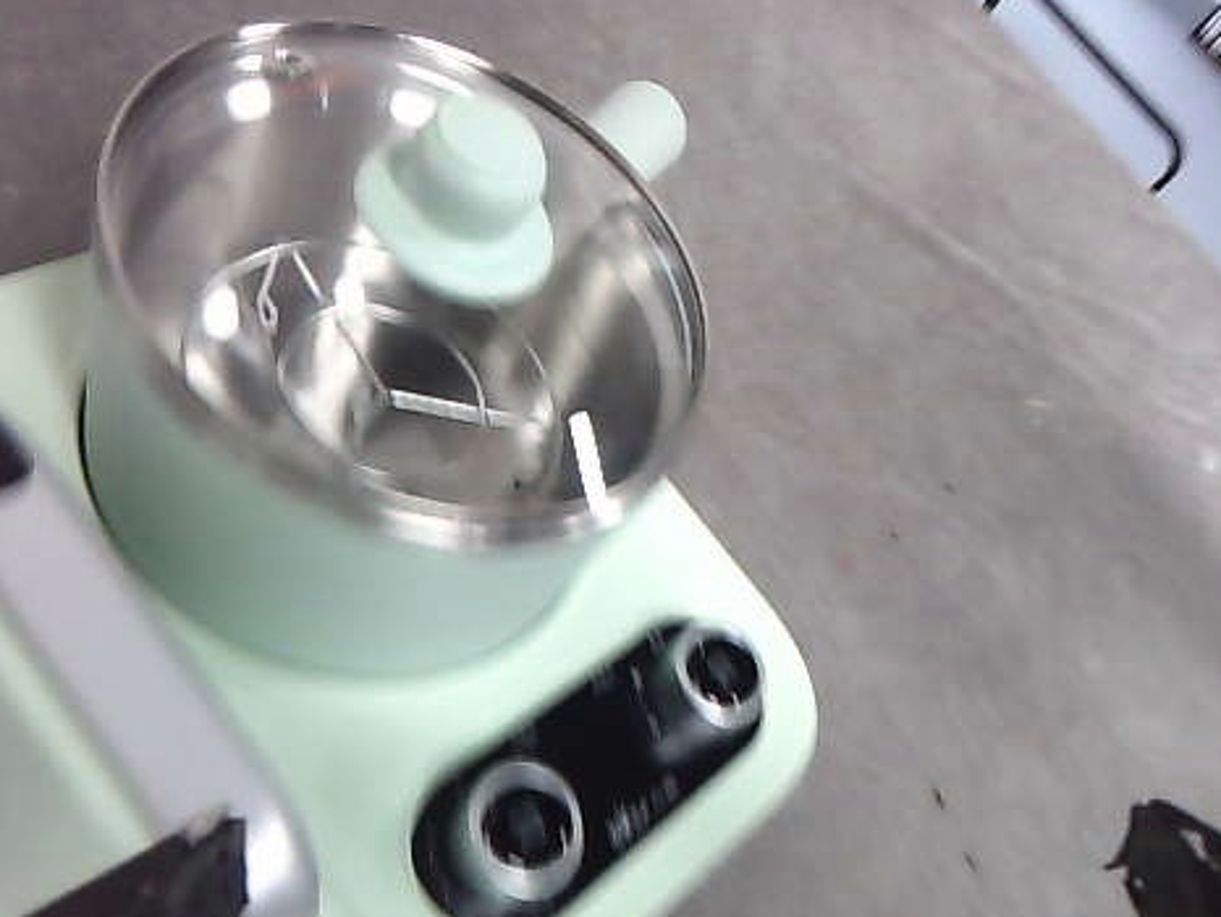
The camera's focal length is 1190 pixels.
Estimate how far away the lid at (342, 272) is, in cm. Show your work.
Real size ≈ 15.7 cm
Edge pixels: (96, 222), (702, 346)
Size in pixels = √((702 - 96)² + (346 - 222)²) = 619 px
Depth = focal length · real size / size in pixels = 1190 · 15.7 / 619 = 30.2 cm
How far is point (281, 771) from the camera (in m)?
0.314
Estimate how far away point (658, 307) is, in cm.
35.7
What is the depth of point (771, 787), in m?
0.385
